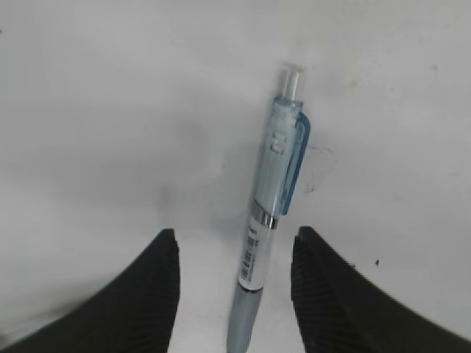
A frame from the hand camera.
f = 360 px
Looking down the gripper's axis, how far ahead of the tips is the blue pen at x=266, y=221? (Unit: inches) Around 0.9 in forward.
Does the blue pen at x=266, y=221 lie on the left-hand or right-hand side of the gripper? Right.
